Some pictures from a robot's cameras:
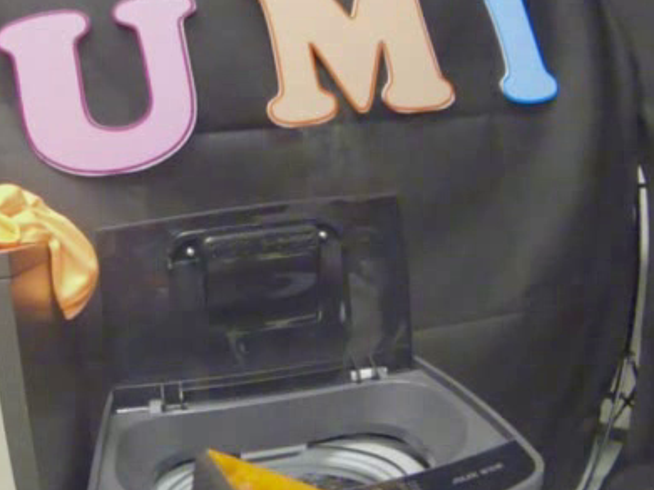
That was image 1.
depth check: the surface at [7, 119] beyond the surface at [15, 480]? Yes
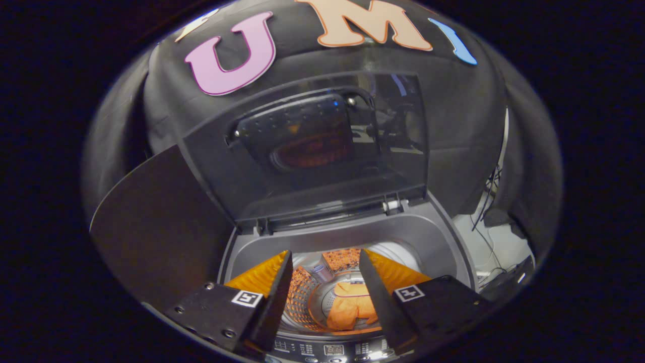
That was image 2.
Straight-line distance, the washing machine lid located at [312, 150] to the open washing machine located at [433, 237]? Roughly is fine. The distance is about 22 centimeters.
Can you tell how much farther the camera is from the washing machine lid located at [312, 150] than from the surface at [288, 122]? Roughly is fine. Approximately 3 centimeters.
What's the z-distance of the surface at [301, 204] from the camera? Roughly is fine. That's 26 centimeters.
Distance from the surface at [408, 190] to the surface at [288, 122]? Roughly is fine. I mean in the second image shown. They're about 21 centimeters apart.
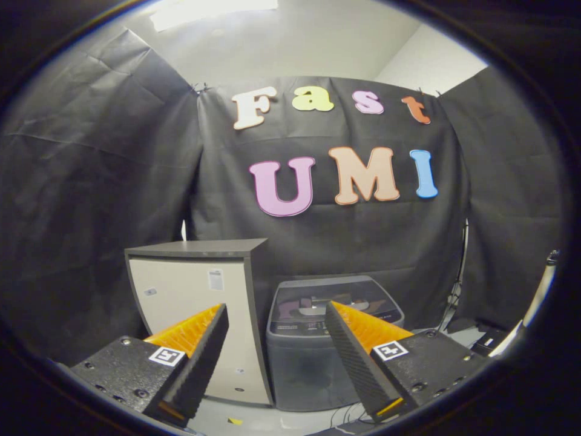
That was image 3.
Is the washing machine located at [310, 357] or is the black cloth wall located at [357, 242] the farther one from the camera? The more distant is the black cloth wall.
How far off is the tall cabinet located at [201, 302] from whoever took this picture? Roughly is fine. About 18 centimeters from the camera.
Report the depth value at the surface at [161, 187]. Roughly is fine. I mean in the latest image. Depth: 29 centimeters.
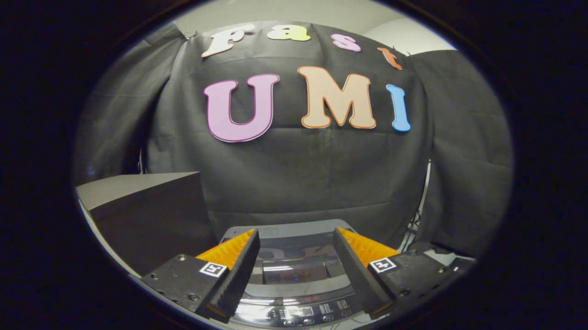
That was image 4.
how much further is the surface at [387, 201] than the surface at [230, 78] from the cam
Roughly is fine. It's 8 centimeters deeper.
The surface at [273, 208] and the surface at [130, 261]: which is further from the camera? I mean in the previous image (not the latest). The surface at [273, 208] lies farther out.
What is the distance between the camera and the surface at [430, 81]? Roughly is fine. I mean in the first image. 87 centimeters from the camera.
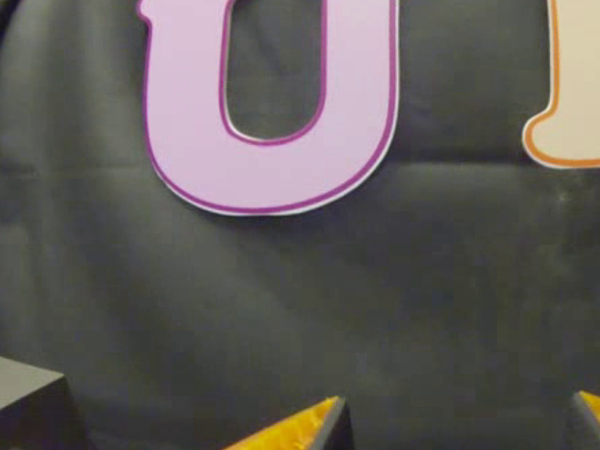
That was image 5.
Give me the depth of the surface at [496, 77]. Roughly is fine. It's 13 centimeters away.
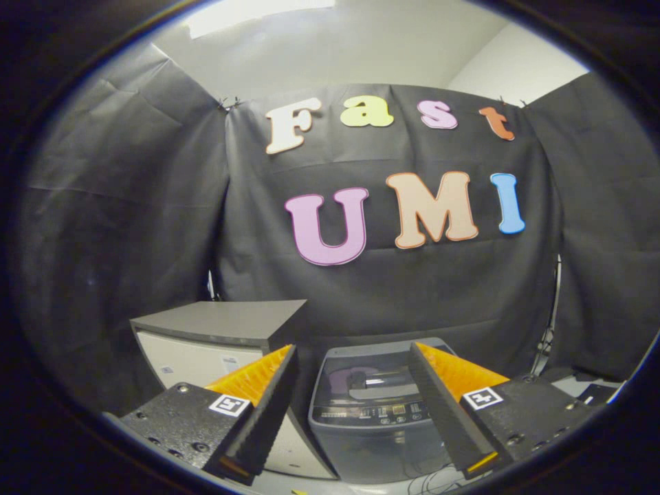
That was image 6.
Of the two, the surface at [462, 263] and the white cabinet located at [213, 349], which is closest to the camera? The white cabinet located at [213, 349], by the look of it.
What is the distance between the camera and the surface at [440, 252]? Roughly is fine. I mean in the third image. 34 centimeters.
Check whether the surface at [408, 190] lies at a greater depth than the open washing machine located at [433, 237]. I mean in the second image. Yes
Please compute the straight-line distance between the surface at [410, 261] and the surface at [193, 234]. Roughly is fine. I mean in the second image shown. About 37 centimeters.
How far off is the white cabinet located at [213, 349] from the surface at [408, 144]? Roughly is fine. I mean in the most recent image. About 39 centimeters.
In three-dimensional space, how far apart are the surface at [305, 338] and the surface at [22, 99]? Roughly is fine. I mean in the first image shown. It comes to 57 centimeters.
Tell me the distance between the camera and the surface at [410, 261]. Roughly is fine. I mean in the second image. About 24 centimeters.
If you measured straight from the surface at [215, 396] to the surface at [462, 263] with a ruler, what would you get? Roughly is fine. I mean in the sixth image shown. It's about 33 centimeters.
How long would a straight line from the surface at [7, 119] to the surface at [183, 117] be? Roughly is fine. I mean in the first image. Just about 27 centimeters.
